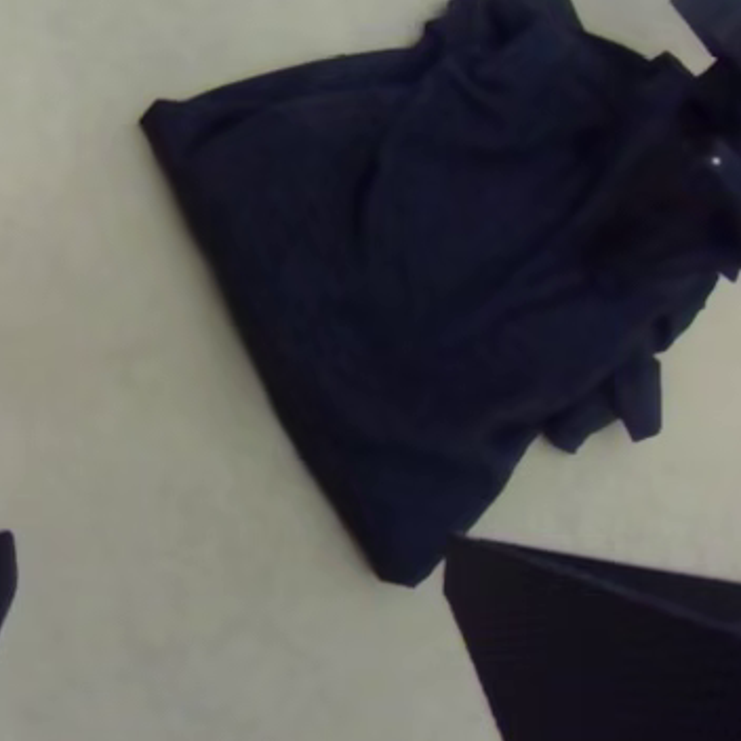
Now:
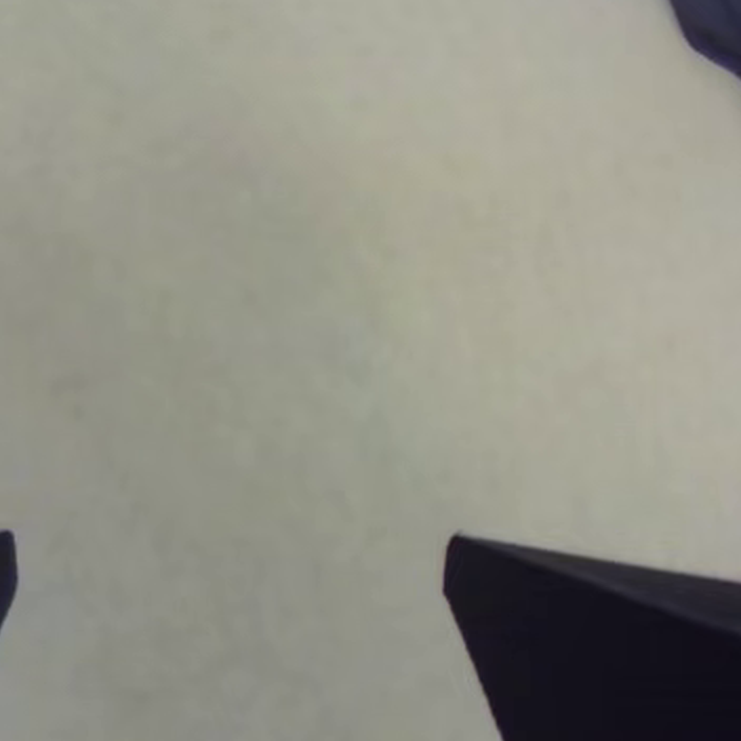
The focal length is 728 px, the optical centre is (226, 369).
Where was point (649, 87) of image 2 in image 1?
hidden
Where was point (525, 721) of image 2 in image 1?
on the gripper
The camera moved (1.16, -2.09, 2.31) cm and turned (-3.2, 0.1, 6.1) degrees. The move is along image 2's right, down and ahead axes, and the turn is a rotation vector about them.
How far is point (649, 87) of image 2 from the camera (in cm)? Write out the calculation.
Same point in image 1: hidden, so can't triangulate
Estimated depth ~ 39.5 cm
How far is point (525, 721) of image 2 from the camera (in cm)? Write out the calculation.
Same point in image 1: it moves with the camera, so can't triangulate
Estimated depth ~ 8.1 cm
